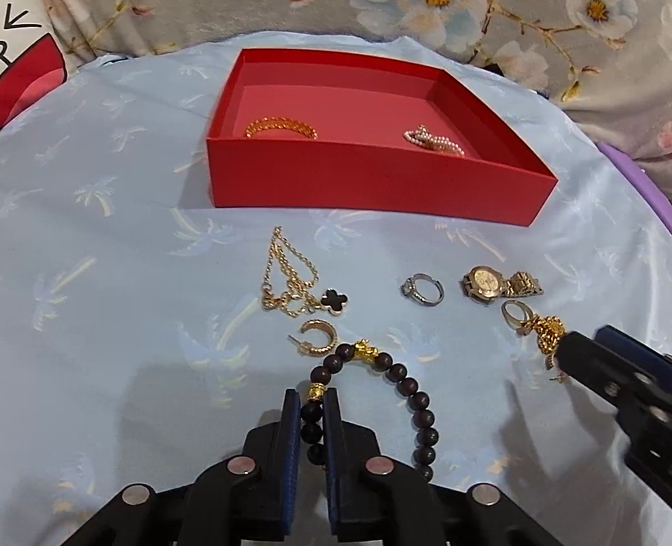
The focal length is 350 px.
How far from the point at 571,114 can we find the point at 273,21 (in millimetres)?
571

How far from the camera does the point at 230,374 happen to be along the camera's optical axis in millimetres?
136

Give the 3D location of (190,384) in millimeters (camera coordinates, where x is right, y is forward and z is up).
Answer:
(-60, 129, -46)

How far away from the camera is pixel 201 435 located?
0.12 m

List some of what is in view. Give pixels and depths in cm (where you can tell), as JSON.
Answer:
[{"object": "blue palm-print cloth", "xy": [30, 338], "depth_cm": 12.4}, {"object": "gold bracelet", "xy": [281, 124]}, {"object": "red box", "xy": [366, 186], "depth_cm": 20.7}, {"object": "gold watch", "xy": [501, 283], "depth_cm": 18.9}, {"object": "gold hoop earring", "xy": [317, 332]}, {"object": "black clover", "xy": [293, 282], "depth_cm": 17.4}]

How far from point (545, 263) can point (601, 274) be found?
74mm

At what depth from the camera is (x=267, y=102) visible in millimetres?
319

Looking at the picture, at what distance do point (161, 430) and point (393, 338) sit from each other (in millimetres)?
112

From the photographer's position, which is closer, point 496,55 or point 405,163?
point 405,163

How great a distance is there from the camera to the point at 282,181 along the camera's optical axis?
196mm

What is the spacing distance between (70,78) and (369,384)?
58.6 centimetres

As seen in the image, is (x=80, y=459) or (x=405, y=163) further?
(x=405, y=163)

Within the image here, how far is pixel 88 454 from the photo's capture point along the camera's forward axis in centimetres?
9.8

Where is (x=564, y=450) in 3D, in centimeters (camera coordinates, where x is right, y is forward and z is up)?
(11.9, 13.0, -8.6)

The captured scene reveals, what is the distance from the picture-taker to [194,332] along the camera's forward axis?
146mm

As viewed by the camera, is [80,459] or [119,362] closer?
[80,459]

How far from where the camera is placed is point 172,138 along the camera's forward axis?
0.26 meters

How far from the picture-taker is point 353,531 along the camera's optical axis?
0.06 metres
